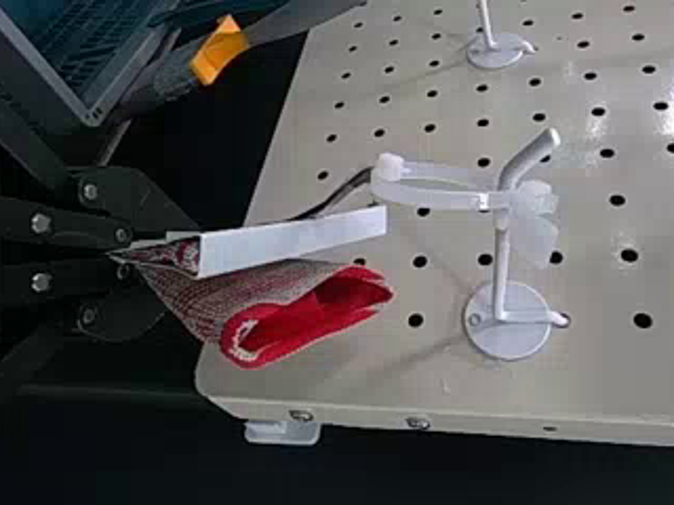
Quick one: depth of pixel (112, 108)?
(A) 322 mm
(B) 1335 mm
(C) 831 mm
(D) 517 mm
A
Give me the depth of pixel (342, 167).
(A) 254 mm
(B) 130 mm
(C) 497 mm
A
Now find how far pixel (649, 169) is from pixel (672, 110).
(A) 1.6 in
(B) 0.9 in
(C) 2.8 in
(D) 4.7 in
A
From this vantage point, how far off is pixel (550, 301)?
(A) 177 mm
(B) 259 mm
A
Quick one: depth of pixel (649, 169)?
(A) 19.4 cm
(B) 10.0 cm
A
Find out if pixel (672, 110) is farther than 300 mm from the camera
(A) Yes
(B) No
B
